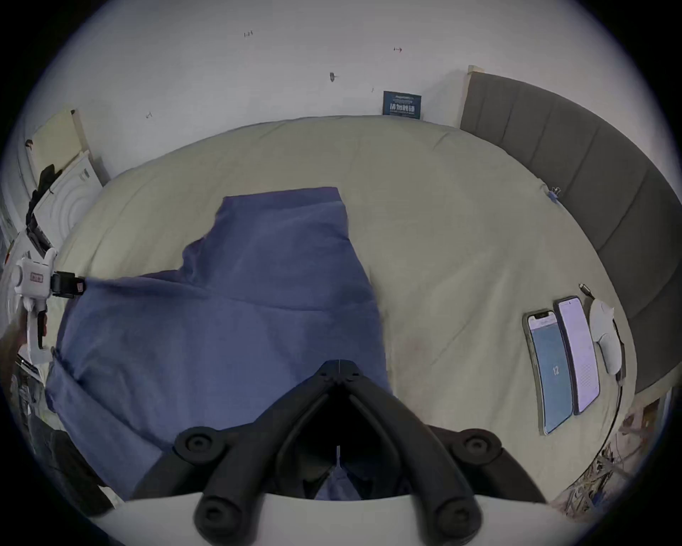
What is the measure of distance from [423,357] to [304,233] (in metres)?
0.171

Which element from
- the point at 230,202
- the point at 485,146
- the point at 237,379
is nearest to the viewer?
the point at 237,379

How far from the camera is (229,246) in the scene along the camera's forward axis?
212 millimetres

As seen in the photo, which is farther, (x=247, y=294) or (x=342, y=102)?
(x=342, y=102)

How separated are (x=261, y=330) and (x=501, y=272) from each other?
26.9cm

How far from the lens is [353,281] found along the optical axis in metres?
0.184

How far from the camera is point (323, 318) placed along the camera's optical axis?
0.168 m

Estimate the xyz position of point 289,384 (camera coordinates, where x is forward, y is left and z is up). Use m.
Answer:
(0.137, 0.039, -0.085)

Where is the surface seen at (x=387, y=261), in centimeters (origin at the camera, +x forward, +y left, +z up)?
(20.5, -4.8, 1.3)

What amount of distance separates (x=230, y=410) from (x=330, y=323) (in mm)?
114

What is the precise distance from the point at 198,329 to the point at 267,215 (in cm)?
15.4

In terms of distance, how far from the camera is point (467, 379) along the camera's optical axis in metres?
0.136

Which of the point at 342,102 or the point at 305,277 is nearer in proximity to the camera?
the point at 305,277

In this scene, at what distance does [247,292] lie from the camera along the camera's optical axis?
0.182 metres

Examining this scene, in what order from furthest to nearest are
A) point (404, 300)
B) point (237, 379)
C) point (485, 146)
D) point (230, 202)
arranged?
point (485, 146), point (230, 202), point (404, 300), point (237, 379)

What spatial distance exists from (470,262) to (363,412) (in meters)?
0.207

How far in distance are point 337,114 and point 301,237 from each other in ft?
2.721

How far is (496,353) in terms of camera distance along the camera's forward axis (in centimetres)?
14.5

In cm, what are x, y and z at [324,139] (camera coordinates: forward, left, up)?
(43.9, 4.1, 34.1)

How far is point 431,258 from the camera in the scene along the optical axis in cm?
20.7

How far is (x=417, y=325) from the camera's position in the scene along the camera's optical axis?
0.166 m

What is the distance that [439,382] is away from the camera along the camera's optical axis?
13.7 cm

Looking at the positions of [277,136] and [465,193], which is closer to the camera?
[465,193]
